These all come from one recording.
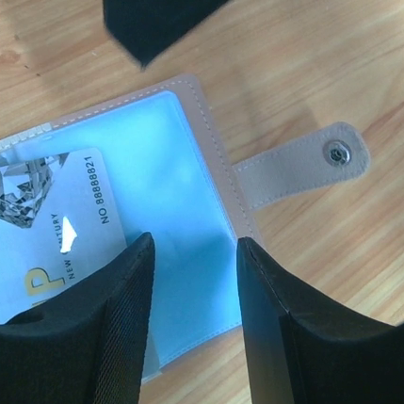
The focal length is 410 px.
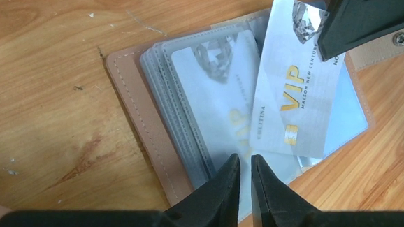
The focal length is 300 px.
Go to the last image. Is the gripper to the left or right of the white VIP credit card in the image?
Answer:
left
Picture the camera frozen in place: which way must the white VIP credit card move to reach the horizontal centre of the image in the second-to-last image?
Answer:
right
